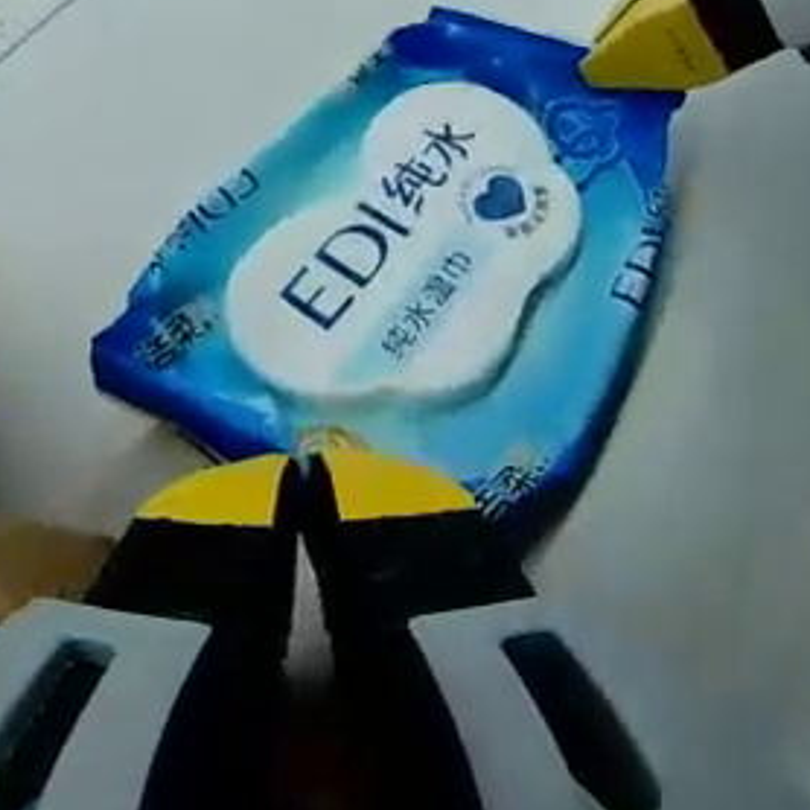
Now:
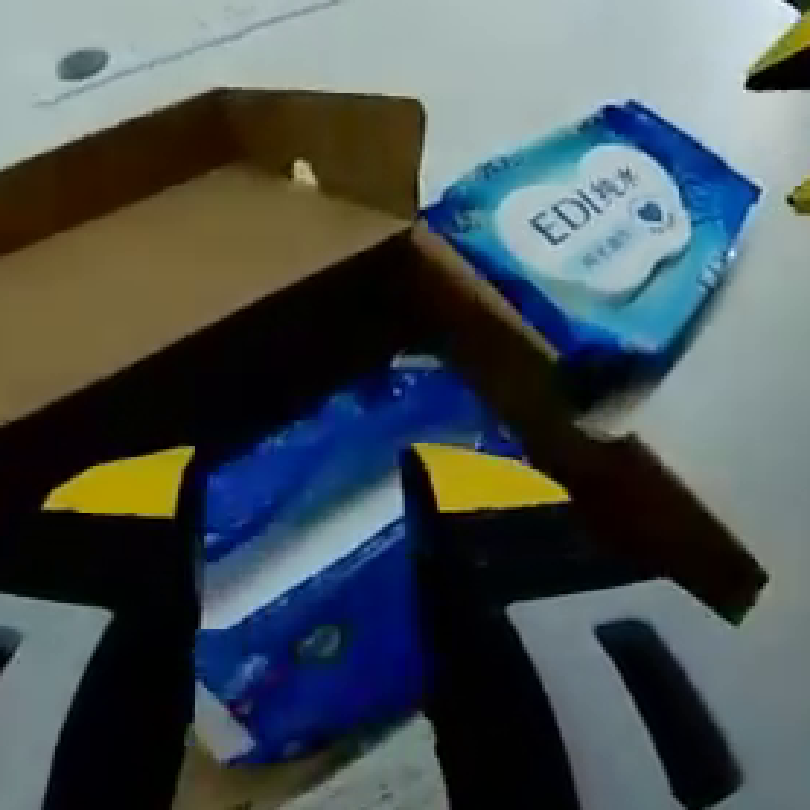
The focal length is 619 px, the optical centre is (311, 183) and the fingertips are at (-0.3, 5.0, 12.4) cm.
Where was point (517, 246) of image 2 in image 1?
[264, 354]
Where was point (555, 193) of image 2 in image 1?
[322, 223]
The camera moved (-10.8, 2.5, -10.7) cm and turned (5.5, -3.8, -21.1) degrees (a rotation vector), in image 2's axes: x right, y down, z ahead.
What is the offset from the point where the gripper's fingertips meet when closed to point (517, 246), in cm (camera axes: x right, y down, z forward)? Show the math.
Match in image 1: (264, 354)
Lens distortion: small
Without the rotation = (264, 354) rotated by (-5.5, 3.8, 21.1) degrees = (233, 395)
Parallax in x = 233 - 517 = -284 px
Pixels from centre = 233 - 311 = -78 px
Depth = (focal length * move right - pixels from centre * move ahead) / parallax = (619 * (-10.8) - (-78) * (-10.7)) / (-284) = (-6685.2 - 834.6) / (-284) = -7519.8 / (-284) = 26.5 cm
Right of the camera: about 9.2 cm
Down from the camera: about 2.8 cm
From the fingertips = (right, down, depth) - fingertips = (9.2, 2.8, 26.5) - (-0.3, 5.0, 12.4) = (9.5, -2.2, 14.1) cm
Is that point where the fingertips would close? no
